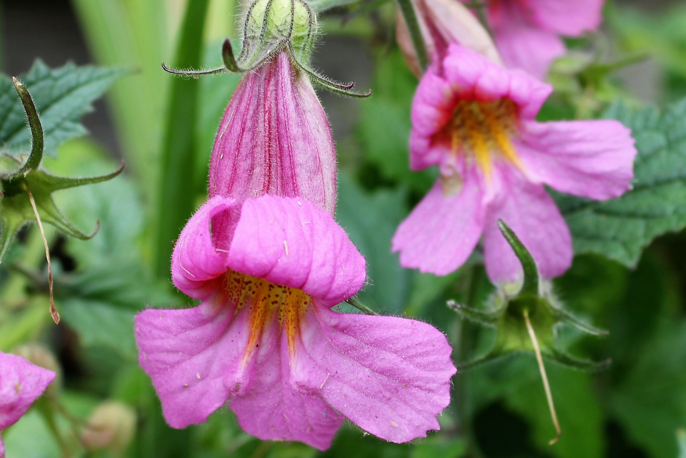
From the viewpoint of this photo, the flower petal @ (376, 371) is 17 centimeters away.
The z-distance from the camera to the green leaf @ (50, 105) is 22 centimeters.
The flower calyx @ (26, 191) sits 18 centimeters from the camera.
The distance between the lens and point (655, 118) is 22 centimeters.
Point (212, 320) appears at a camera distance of 18 centimeters.
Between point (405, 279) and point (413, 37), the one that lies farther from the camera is point (405, 279).
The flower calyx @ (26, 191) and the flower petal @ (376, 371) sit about 6 centimeters from each other.
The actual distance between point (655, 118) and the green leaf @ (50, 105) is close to 12 centimeters.
